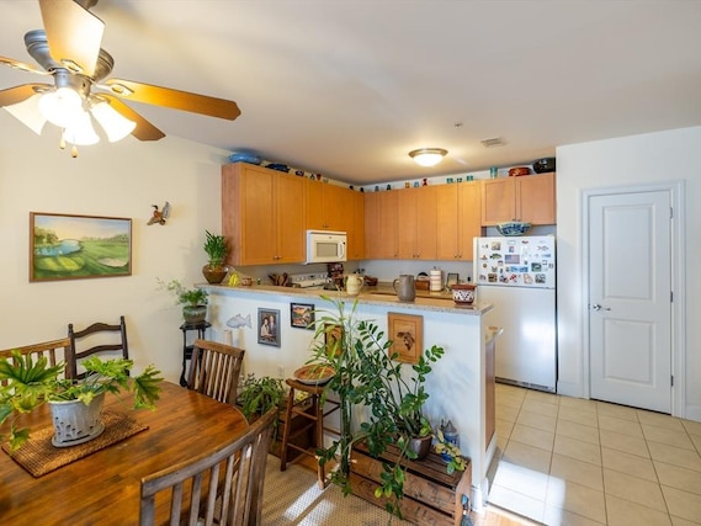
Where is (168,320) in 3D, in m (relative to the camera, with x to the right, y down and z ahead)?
(-1.66, 0.53, 3.14)

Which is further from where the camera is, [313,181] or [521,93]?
[313,181]

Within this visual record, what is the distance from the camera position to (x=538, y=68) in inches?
73.7

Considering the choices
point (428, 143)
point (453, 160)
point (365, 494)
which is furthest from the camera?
point (453, 160)

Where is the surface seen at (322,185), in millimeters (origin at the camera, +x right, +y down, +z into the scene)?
(-348, -984, 4262)

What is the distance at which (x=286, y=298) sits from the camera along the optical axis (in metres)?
2.74

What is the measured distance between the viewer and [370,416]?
2234 mm

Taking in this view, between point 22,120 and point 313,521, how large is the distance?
7.98 feet

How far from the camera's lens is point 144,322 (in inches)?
117

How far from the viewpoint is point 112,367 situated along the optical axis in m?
1.32

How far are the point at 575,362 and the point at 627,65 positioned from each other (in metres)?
2.66

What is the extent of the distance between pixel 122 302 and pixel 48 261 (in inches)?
22.7

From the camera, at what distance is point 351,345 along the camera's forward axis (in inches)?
86.7

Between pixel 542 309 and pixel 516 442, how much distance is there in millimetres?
1413

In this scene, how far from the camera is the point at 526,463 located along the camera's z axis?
2279 millimetres

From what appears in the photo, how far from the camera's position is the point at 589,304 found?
3234 millimetres

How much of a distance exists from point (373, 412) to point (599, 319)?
8.82ft

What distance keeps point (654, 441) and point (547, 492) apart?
4.04ft

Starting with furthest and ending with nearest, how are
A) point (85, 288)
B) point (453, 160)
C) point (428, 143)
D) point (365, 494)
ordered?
point (453, 160)
point (428, 143)
point (85, 288)
point (365, 494)

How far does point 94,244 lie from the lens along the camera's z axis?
2.68 meters

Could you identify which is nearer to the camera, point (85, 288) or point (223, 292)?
point (85, 288)

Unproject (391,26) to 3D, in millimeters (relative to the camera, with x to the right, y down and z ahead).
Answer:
(193, -1102, 1553)

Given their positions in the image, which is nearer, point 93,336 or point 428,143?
point 93,336
